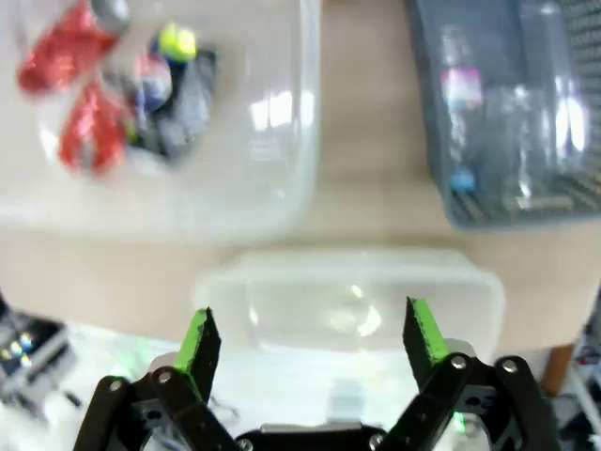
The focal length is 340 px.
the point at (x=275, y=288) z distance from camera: 444 millimetres
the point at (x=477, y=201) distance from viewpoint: 296 millimetres
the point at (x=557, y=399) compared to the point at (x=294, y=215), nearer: the point at (x=294, y=215)
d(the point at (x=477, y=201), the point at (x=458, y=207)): 36 millimetres
